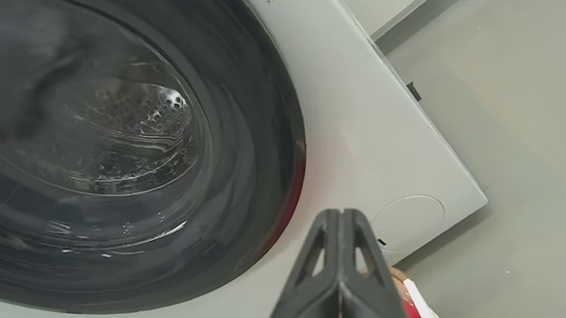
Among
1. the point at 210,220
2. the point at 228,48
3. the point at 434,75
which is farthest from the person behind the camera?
the point at 434,75

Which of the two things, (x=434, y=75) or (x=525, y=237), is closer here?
(x=525, y=237)

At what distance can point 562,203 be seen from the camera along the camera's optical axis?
520 mm

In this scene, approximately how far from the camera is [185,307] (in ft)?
2.06

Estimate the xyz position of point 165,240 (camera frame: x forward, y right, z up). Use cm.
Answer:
(54.6, -14.4, -10.2)

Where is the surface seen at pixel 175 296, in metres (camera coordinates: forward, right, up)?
(0.570, -0.141, -0.181)

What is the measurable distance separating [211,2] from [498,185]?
19.09 inches

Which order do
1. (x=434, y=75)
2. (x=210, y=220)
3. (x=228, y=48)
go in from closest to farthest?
1. (x=228, y=48)
2. (x=210, y=220)
3. (x=434, y=75)

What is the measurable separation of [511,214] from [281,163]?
352 millimetres

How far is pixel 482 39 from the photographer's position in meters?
0.91

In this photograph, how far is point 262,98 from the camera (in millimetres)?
444

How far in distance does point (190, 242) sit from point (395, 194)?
0.27 meters

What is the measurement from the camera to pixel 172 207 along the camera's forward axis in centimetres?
54.1

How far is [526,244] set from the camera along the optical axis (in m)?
0.52

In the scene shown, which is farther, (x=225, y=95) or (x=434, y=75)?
(x=434, y=75)

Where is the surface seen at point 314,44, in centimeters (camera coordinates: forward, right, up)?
(44.2, 3.2, 11.4)

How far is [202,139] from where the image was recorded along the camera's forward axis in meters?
0.50

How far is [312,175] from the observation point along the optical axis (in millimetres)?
518

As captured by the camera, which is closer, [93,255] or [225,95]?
[225,95]

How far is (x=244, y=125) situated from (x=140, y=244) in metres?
0.22

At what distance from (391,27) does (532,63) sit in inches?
16.99

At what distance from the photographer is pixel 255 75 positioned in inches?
16.99

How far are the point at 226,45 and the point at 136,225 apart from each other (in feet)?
0.88
